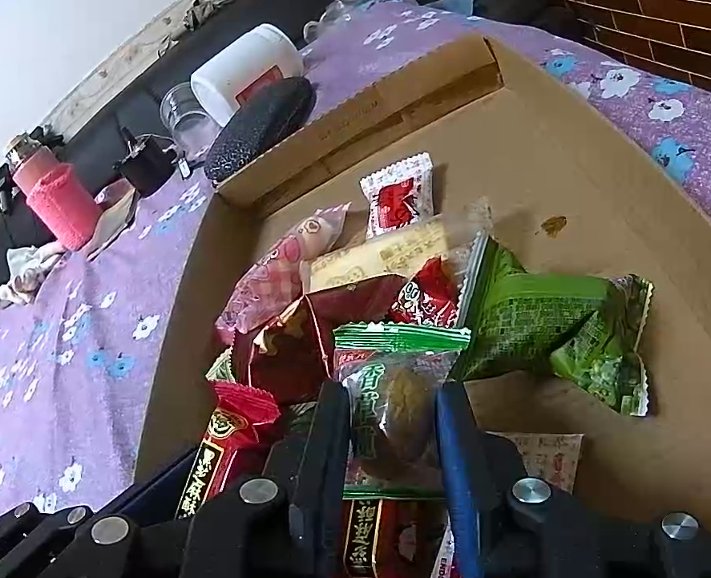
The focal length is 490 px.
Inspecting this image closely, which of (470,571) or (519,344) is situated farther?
(519,344)

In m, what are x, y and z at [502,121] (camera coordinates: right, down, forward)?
(0.081, -0.093, 0.254)

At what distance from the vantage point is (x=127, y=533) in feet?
0.223

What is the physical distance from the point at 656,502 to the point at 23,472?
0.407 m

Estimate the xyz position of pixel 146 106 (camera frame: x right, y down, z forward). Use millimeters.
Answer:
(-672, -570, 1389)

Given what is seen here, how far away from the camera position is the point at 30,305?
62.0cm

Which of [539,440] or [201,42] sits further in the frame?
[201,42]

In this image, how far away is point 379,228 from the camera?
220 millimetres

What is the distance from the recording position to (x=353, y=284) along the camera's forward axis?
18.8 cm

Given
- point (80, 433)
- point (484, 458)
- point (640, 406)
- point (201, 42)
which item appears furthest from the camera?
point (201, 42)

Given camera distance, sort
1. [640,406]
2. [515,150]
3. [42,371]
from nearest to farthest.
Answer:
[640,406]
[515,150]
[42,371]

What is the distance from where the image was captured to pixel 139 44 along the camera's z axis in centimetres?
146.2

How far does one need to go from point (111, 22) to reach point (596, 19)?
1.528 meters

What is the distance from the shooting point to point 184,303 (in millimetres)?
247

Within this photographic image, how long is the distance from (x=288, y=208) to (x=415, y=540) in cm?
23.9

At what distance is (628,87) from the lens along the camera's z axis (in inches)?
7.71

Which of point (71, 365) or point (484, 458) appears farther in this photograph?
point (71, 365)

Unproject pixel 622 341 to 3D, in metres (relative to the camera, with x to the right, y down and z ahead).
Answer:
(0.075, 0.015, 0.124)

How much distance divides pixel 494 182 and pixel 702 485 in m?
0.164

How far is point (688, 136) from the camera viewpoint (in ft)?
0.525

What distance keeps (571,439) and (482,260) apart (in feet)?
0.206

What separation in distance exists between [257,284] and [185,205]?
0.862 ft

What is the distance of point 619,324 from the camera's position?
12.5 centimetres
